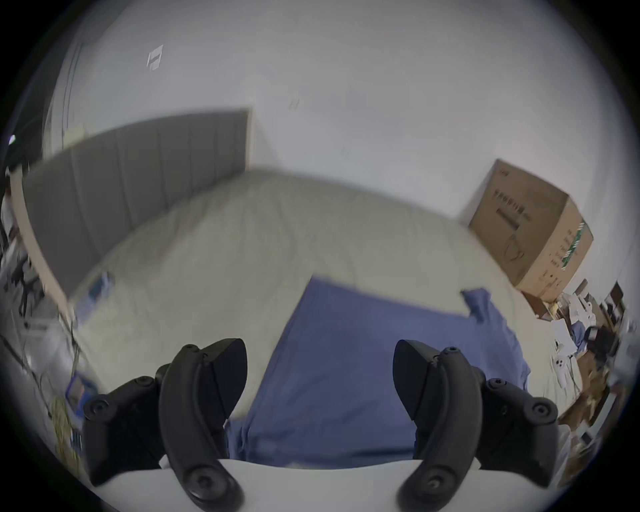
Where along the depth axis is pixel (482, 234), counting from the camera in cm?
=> Looking through the camera, pixel (482, 234) is about 87.9 cm away.
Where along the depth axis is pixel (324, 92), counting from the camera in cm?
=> Looking through the camera, pixel (324, 92) is about 77.2 cm away.
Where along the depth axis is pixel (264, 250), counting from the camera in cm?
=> Looking through the camera, pixel (264, 250) is about 50.8 cm away.
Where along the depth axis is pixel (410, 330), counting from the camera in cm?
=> Looking through the camera, pixel (410, 330) is about 35.5 cm away.
